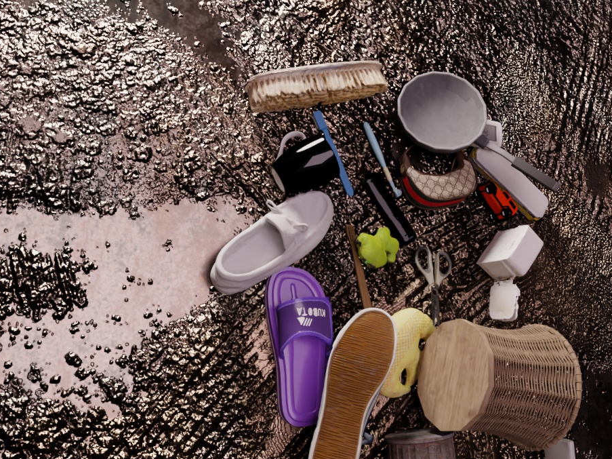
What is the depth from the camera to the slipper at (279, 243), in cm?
103.5
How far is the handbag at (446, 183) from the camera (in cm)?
122.2
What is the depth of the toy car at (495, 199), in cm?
127.7
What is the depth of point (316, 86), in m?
1.083
